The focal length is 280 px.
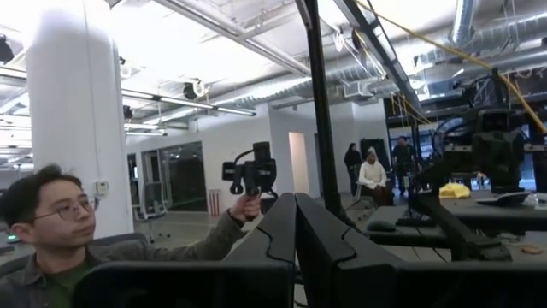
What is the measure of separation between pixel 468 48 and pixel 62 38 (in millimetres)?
5141

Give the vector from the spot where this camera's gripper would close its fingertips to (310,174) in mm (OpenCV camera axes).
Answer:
(775, 362, 5538)

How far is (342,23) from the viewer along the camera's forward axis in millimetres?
3538

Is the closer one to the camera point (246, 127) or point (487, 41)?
point (487, 41)

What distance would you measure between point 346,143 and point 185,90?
3143mm

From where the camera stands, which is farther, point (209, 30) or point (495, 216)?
point (209, 30)

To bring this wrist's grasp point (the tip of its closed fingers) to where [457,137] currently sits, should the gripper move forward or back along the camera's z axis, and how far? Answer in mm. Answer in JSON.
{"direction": "forward", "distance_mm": 490}

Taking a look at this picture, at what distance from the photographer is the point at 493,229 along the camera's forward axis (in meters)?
0.938

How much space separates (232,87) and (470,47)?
3.918m

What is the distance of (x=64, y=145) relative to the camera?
1704mm

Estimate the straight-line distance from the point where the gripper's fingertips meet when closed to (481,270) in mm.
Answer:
75

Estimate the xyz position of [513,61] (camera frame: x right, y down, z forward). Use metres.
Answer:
(4.050, -1.561, 4.577)

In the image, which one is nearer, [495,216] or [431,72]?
[495,216]

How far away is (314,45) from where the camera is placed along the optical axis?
2.760ft

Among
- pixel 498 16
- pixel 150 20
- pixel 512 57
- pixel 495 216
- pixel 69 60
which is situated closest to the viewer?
pixel 495 216

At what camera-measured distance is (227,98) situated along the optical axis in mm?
5079

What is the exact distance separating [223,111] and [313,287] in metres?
5.503

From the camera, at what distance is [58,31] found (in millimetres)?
1739

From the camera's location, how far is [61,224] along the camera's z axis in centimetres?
62.8

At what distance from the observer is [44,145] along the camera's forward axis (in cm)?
169.8

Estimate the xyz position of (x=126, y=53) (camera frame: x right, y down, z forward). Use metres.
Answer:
(-1.793, -1.266, 3.409)

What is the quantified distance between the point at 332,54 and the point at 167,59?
2424mm

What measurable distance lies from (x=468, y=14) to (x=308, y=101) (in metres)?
3.074

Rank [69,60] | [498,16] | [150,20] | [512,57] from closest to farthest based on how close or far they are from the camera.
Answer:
[69,60] → [150,20] → [498,16] → [512,57]

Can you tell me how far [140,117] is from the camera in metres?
5.312

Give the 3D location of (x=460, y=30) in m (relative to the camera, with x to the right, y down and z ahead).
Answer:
(2.490, -1.646, 3.601)

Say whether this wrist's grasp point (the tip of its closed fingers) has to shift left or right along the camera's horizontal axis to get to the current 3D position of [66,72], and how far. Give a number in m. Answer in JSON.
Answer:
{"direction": "left", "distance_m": 1.314}
